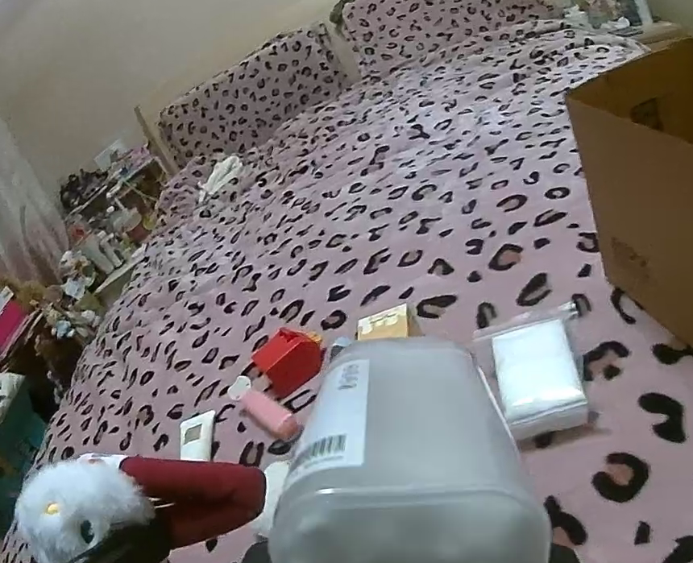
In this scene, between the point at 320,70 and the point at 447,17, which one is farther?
the point at 320,70

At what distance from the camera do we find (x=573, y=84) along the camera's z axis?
2.668ft

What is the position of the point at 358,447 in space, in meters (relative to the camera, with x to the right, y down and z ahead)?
(0.002, 0.026, 0.076)

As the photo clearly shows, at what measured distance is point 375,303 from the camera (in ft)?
1.69

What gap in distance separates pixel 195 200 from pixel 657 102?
1.45 m

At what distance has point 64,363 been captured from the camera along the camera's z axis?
4.923ft

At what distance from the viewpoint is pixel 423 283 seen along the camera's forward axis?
0.50 meters

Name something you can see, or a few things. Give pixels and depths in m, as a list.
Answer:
- frosted plastic cotton-swab box (410, 521): 0.062 m
- plush toy (89, 503): 0.148 m

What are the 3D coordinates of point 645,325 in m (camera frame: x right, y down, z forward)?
(0.219, 0.026, 0.317)

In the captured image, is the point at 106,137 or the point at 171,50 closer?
the point at 171,50

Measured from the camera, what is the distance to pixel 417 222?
2.003 feet

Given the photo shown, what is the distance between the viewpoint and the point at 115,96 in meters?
1.87

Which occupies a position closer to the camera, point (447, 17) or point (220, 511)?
point (220, 511)

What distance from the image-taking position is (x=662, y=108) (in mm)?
295

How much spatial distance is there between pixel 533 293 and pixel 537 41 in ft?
3.87

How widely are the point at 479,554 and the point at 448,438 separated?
0.070 feet

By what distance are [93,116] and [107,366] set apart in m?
1.59

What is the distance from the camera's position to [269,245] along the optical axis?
81.9 centimetres
